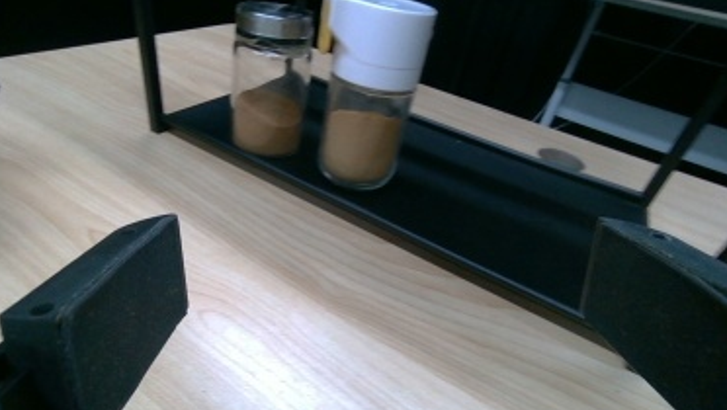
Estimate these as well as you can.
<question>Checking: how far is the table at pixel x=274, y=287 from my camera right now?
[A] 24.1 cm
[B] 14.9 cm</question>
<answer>[A]</answer>
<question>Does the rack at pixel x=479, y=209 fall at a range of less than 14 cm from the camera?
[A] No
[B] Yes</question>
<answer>[A]</answer>
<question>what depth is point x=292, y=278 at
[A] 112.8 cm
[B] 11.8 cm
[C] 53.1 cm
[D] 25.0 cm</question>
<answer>[D]</answer>
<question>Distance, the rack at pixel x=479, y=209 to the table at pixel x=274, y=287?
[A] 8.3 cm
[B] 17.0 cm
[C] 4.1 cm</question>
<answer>[B]</answer>
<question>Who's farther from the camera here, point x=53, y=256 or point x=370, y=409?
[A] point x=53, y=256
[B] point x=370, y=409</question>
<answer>[A]</answer>
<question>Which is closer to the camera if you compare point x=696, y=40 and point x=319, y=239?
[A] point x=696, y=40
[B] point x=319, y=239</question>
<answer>[B]</answer>
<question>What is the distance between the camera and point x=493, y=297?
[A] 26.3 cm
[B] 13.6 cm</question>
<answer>[A]</answer>
